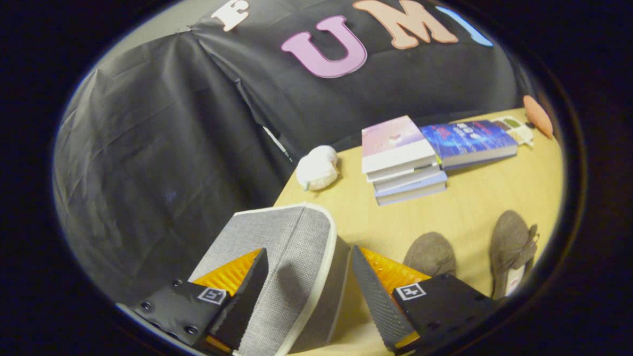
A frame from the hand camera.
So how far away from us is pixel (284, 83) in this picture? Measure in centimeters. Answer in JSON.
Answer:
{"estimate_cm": 64.7}
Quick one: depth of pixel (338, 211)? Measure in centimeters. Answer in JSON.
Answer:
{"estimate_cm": 43.5}
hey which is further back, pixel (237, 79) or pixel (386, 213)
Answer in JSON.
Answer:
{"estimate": "pixel (237, 79)"}
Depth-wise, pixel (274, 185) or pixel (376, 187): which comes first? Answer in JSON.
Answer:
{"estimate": "pixel (376, 187)"}
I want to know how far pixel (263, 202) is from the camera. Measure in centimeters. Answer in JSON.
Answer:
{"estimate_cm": 76.7}
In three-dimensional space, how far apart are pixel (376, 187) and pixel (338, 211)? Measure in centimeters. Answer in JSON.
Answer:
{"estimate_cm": 12.5}
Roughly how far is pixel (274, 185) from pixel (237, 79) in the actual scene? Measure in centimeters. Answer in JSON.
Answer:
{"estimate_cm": 64.2}
